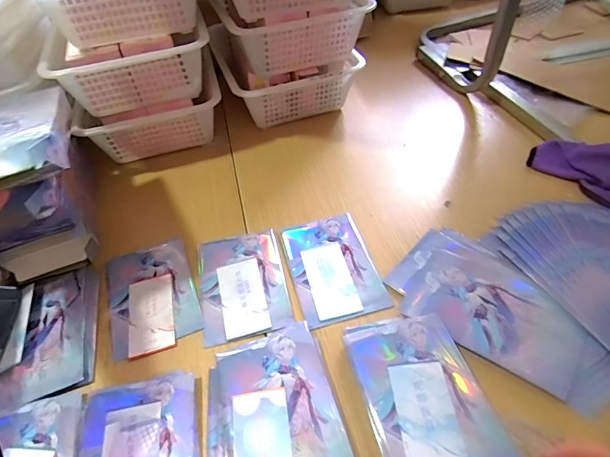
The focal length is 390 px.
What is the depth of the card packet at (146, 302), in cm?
54.9
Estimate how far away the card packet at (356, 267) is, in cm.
55.9
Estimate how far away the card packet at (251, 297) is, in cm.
55.1
